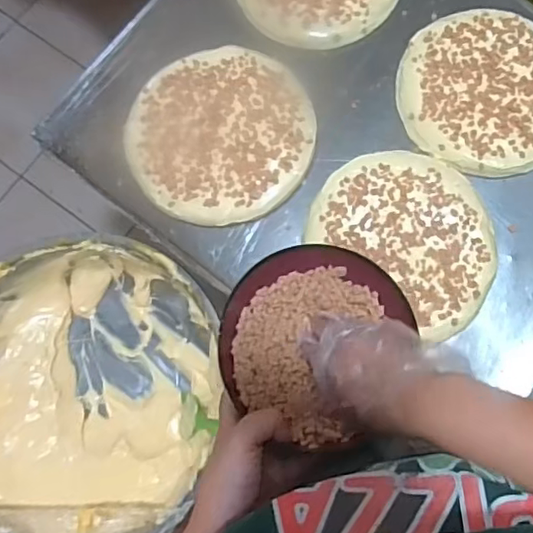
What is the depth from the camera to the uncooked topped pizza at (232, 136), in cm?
61.7
